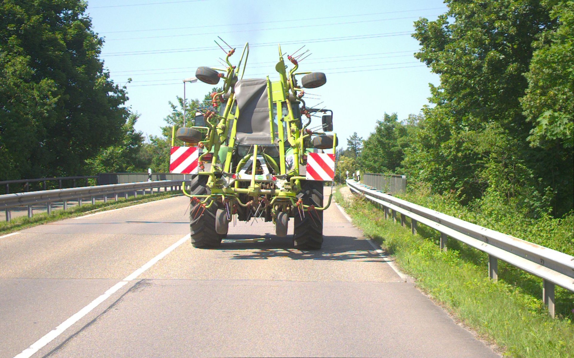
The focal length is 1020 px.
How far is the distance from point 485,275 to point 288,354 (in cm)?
520

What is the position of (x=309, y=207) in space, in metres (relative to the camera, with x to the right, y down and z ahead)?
(0.39, 0.51, 16.15)

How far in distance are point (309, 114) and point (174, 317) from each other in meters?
6.56

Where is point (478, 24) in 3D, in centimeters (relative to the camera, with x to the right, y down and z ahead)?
(486, -378, 2578)

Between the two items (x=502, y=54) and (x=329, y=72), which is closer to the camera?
(x=329, y=72)

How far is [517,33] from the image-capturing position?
24.6 meters

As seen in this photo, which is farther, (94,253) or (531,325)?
(94,253)

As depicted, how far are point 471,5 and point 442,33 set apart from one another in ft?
5.96

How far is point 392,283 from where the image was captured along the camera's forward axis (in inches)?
524

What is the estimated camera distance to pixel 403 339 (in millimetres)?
9040

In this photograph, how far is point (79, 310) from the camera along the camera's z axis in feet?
34.3

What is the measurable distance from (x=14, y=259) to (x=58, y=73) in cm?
3141

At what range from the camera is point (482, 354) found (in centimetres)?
826

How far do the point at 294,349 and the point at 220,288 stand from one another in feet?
13.0

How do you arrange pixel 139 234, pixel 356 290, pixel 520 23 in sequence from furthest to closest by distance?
pixel 520 23
pixel 139 234
pixel 356 290

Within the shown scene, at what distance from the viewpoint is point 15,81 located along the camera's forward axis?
41.6 m

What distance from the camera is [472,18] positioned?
25781mm

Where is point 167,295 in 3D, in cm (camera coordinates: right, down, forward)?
(-135, 137, 1172)

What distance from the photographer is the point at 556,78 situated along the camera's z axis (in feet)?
63.4

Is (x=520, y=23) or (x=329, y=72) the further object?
(x=520, y=23)

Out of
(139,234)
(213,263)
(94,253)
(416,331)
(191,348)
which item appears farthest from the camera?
(139,234)

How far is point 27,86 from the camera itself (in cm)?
4482

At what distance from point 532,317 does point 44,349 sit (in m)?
4.60
